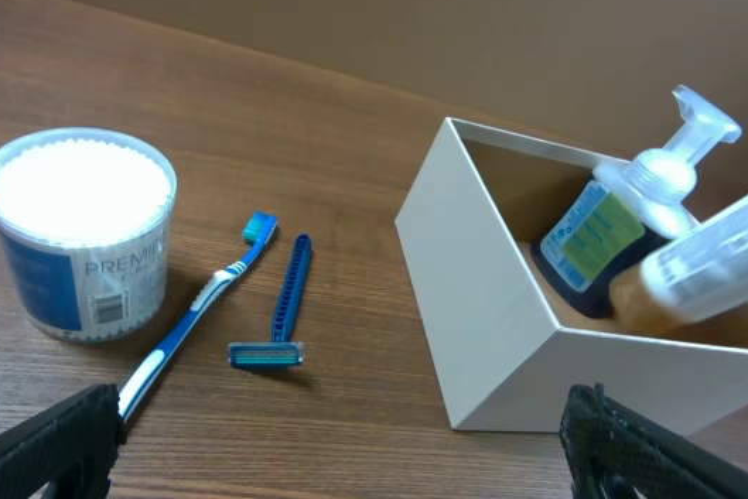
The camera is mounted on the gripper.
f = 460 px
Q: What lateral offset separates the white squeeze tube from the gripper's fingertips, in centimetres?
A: For the white squeeze tube: 22 cm to the right.
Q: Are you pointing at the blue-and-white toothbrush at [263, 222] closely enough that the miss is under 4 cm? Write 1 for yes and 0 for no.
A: 0
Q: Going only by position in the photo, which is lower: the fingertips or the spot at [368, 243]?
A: The fingertips are lower in the photo.
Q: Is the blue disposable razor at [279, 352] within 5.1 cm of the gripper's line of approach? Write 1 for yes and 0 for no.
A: 0
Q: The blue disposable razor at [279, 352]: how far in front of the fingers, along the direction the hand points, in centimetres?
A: Something like 13 cm.
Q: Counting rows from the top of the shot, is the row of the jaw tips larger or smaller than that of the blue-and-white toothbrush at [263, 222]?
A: The row number is larger for the jaw tips.
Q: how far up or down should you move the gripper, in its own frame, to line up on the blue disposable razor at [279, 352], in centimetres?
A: The gripper's vertical error to the blue disposable razor at [279, 352], expressed in its own frame, is 9 cm down.
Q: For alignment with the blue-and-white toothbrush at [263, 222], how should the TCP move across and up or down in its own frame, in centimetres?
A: To center the blue-and-white toothbrush at [263, 222] on the tool axis, the gripper moves 6 cm to the left and 6 cm down.
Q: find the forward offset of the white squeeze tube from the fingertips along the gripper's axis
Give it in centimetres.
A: About 16 cm.
